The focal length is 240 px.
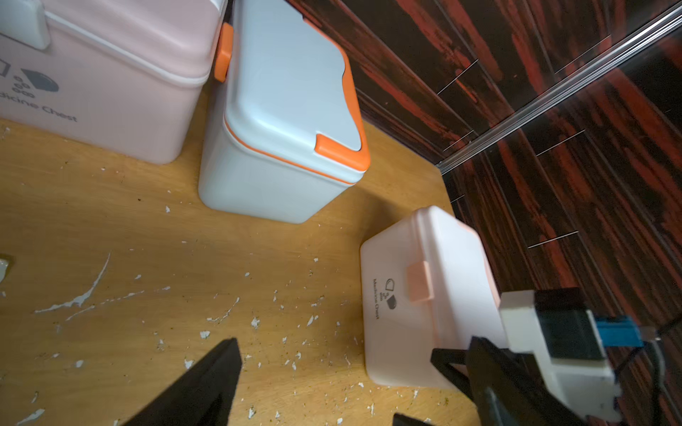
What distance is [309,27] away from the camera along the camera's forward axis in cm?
30.1

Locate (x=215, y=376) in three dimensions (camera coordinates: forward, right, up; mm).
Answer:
(81, -46, -51)

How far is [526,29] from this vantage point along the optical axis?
0.521 m

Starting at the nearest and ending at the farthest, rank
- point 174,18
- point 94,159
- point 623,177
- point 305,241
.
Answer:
point 174,18, point 94,159, point 305,241, point 623,177

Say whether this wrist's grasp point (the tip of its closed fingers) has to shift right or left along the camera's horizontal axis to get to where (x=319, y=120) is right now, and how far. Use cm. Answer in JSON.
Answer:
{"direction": "left", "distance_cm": 3.0}

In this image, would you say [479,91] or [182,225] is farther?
[479,91]

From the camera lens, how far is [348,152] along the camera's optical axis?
0.836 feet

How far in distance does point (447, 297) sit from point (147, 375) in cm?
29.6

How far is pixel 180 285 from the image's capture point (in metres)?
0.243

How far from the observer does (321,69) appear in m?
0.283

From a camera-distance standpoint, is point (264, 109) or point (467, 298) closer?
point (264, 109)

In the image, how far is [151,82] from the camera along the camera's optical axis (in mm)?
189

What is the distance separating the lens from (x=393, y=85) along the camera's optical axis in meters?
0.595

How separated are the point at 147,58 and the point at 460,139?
2.731 ft

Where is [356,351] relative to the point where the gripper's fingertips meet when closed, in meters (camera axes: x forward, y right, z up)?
(0.252, 0.011, -0.134)

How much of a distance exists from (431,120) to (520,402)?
0.750 meters

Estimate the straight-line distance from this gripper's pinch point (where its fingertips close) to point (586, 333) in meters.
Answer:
0.134

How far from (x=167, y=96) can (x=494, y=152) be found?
0.855 m

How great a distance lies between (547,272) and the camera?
615 millimetres

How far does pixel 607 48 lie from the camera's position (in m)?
0.595

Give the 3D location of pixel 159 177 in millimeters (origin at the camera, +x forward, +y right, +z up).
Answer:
(269, -214, 40)

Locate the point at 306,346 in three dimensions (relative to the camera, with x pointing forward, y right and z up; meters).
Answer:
(0.302, -0.054, -0.154)

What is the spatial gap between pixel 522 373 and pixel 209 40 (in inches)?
10.57

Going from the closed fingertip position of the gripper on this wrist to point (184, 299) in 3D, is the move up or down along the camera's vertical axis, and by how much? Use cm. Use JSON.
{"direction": "down", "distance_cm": 2.9}

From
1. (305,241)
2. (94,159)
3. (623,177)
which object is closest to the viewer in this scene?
(94,159)

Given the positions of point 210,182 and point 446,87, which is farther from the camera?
point 446,87

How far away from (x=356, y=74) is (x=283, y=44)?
34.5 cm
